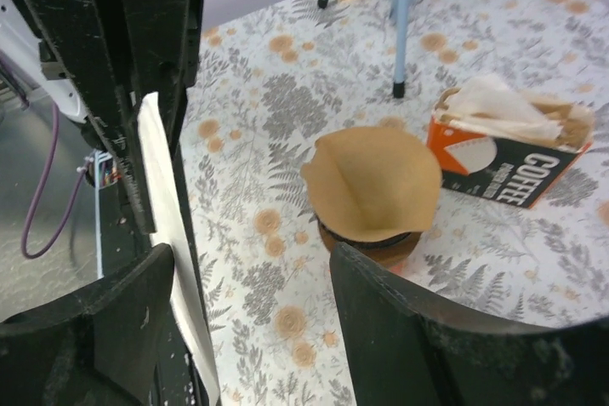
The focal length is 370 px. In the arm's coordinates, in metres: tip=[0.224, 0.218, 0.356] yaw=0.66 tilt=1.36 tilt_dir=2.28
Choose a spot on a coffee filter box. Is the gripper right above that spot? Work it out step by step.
Coffee filter box: at (509, 135)
Spot straight below the gripper: (326, 347)
Gap right in the picture ≈ 0.215 m
Gap up in the picture ≈ 0.182 m
Picture right, in the arm's axes = (cos(yaw), sin(yaw)) = (cos(0.66), sin(0.66)) = (0.790, 0.613)
Picture up, in the arm's axes = (-sin(yaw), cos(yaw)) = (-0.613, 0.790)
Move = gap right * picture right + gap up * picture up = 0.215 * (0.790, 0.613) + 0.182 * (-0.613, 0.790) = (0.058, 0.276) m
Target = tip + move = (0.224, 0.218) + (0.058, 0.276) = (0.282, 0.494) m
Distance to move = sqrt(0.058^2 + 0.276^2) = 0.282 m
Lined up (within 0.02 m)? 0.282 >= 0.02, so no
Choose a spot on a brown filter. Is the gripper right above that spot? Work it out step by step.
Brown filter: at (371, 174)
Spot straight below the gripper: (326, 347)
Gap right in the picture ≈ 0.069 m
Gap up in the picture ≈ 0.126 m
Picture right, in the arm's axes = (cos(yaw), sin(yaw)) = (cos(0.66), sin(0.66)) = (0.790, 0.613)
Picture up, in the arm's axes = (-sin(yaw), cos(yaw)) = (-0.613, 0.790)
Move = gap right * picture right + gap up * picture up = 0.069 * (0.790, 0.613) + 0.126 * (-0.613, 0.790) = (-0.023, 0.142) m
Target = tip + move = (0.224, 0.218) + (-0.023, 0.142) = (0.201, 0.360) m
Distance to move = sqrt((-0.023)^2 + 0.142^2) = 0.144 m
Lined up (within 0.02 m)? 0.144 >= 0.02, so no
